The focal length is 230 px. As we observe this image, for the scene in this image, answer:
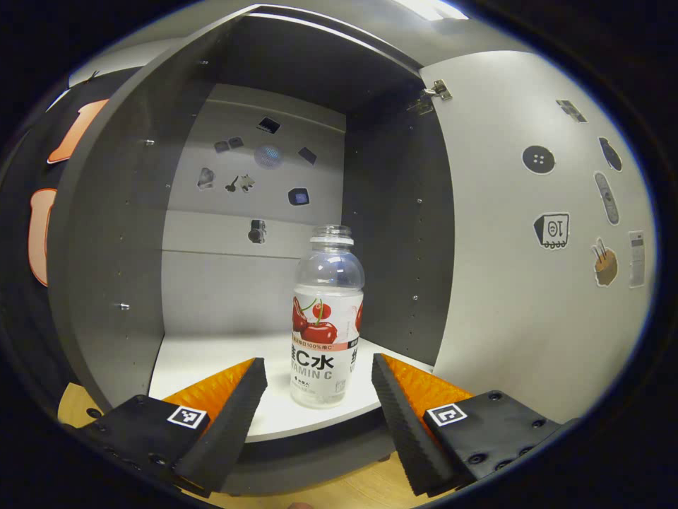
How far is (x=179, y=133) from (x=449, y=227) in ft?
1.432

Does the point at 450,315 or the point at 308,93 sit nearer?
the point at 450,315

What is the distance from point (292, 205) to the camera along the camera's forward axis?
45.8 cm

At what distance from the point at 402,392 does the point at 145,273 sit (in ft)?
0.933

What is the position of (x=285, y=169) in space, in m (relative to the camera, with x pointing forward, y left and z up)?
(0.451, 0.112, 0.209)

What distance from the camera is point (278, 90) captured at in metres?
0.417

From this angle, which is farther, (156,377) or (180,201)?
(180,201)

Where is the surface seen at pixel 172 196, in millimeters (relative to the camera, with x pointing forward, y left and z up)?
(317, 294, 120)

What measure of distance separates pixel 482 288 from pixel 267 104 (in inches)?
23.65

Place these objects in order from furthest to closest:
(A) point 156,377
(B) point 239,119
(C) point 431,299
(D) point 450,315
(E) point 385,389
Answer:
(B) point 239,119 → (C) point 431,299 → (D) point 450,315 → (A) point 156,377 → (E) point 385,389

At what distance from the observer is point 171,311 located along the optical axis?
1.030ft

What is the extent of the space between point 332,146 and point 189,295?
50.2 cm

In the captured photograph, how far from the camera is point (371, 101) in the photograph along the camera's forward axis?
17.67 inches

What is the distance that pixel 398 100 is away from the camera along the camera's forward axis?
0.372 m

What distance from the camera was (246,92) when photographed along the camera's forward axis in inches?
15.13

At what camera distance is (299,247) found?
1.508 feet

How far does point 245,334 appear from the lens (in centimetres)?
38.4
